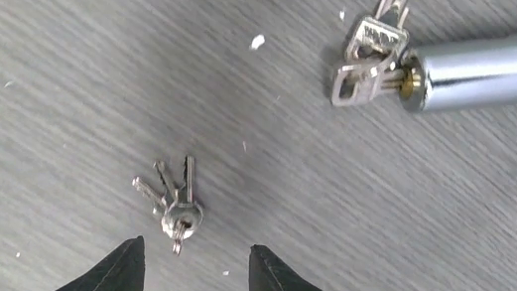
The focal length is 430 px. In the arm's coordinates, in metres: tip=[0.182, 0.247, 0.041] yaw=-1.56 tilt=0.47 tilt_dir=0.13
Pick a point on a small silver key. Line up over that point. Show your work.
Small silver key: at (176, 206)
Going straight down, the gripper lands at: (198, 212)
Gap right in the image: about -0.009 m
Gap up in the image: about 0.002 m
Image right, in the arm's axes = (cos(yaw), sin(yaw)) = (cos(-1.56), sin(-1.56)) = (0.011, -1.000)
Image up, in the arm's axes = (-sin(yaw), cos(yaw)) = (1.000, 0.011)
Move = gap right * image right + gap up * image up = -0.009 * (0.011, -1.000) + 0.002 * (1.000, 0.011) = (0.002, 0.009) m
Goal = tip + move = (0.182, 0.247) + (0.002, 0.009) = (0.184, 0.256) m
Distance to move = sqrt(0.002^2 + 0.009^2) = 0.009 m
Lined up before moving (within 0.02 m)? 0.009 < 0.02, so yes
